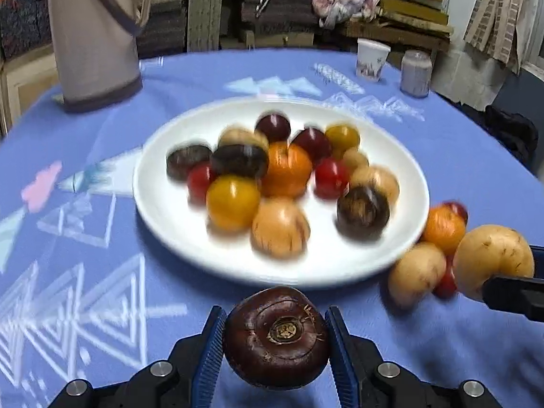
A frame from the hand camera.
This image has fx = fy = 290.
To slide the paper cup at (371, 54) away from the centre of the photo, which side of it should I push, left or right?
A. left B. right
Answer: A. left
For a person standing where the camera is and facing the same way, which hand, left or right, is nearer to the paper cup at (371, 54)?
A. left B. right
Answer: B. right
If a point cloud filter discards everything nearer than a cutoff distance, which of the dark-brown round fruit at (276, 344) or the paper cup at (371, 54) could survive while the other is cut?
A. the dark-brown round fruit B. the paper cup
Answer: B. the paper cup
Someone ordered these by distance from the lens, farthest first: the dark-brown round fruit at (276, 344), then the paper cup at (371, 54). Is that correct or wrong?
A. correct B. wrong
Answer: B. wrong
